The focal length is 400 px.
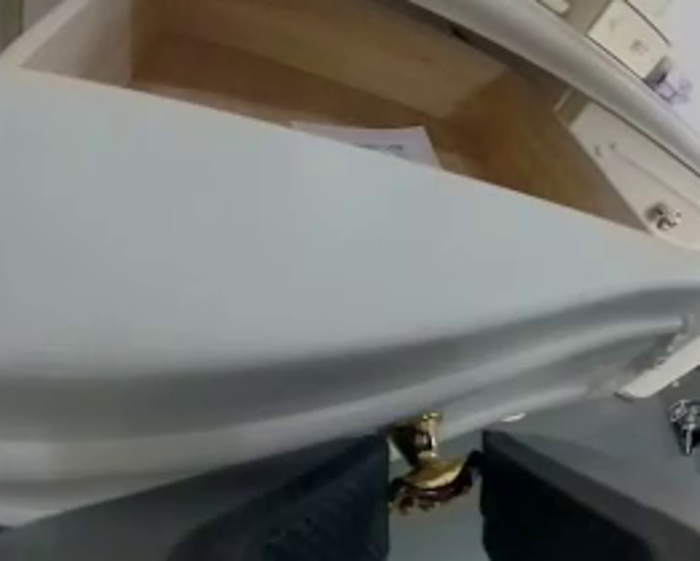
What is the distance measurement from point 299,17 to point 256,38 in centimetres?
3.4

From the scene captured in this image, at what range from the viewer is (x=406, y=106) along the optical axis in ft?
1.011

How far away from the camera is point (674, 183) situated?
351 millimetres

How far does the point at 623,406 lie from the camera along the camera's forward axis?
1.119 m

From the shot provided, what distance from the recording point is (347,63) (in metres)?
0.268

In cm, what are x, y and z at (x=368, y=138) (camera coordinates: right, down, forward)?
(1.2, -10.2, 27.8)

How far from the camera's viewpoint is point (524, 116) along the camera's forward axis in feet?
0.975

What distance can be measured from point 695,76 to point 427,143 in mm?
923

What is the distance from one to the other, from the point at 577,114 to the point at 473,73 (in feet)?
0.320

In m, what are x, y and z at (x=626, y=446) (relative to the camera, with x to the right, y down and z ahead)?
(0.835, 0.548, 1.042)

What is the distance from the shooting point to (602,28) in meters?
0.462

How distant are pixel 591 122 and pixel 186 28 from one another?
1.063 feet

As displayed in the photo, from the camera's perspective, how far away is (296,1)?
0.223 m

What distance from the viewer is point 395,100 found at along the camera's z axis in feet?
0.996

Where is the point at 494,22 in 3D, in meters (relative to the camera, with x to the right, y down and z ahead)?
(0.081, -0.152, 0.198)

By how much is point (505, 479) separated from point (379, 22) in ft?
0.886

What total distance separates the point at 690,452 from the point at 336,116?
164.9 cm

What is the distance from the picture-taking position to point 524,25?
0.200m
